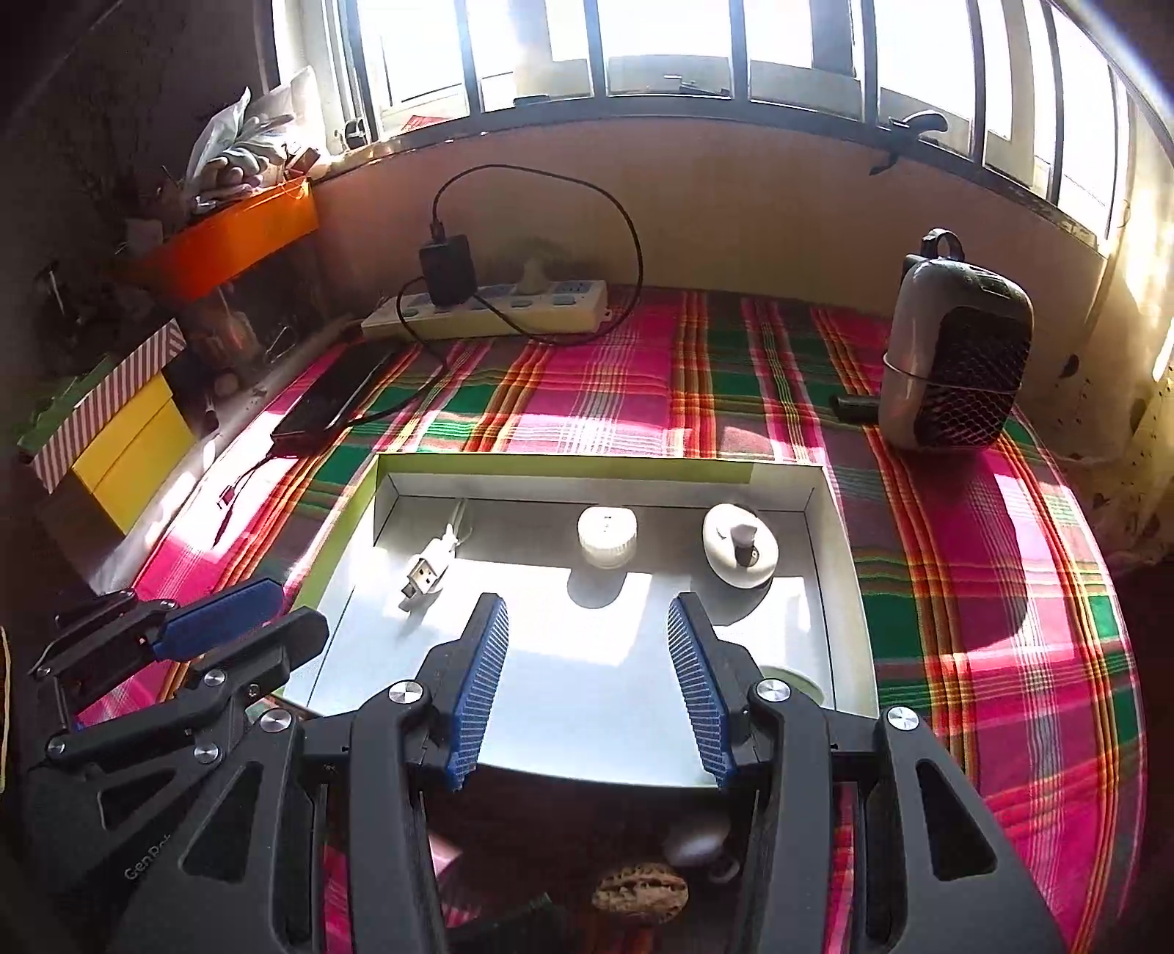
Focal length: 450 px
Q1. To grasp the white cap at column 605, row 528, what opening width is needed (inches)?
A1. 1.0

